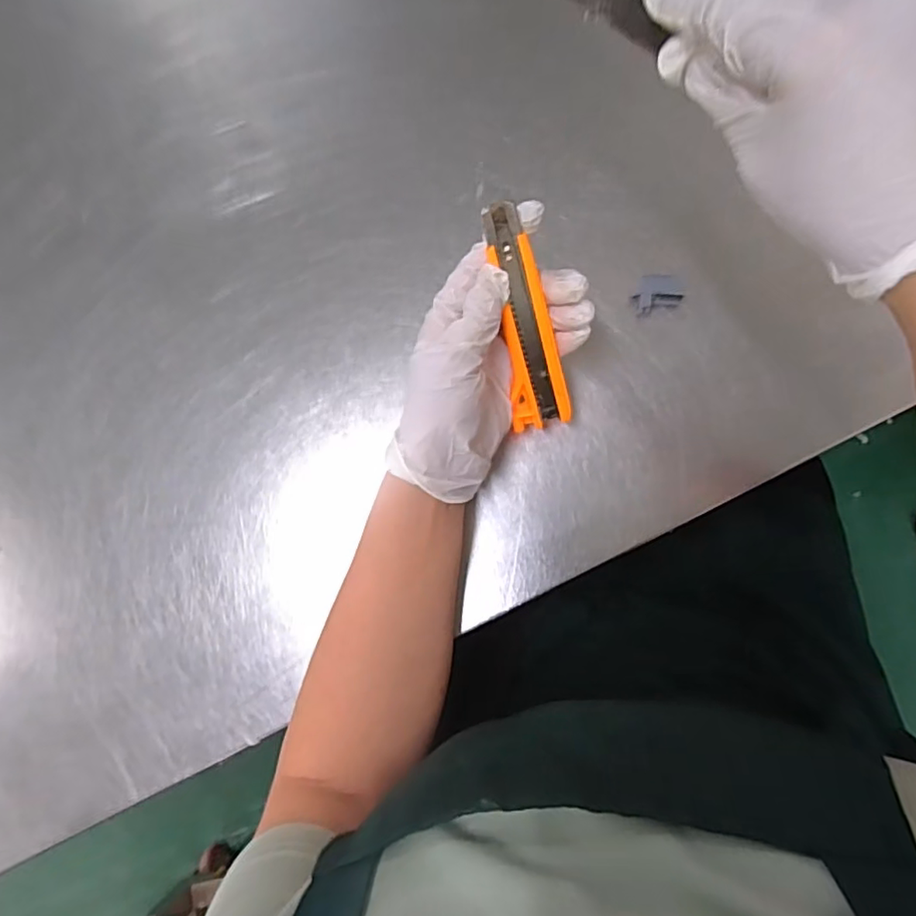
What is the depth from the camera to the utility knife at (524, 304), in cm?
34.8
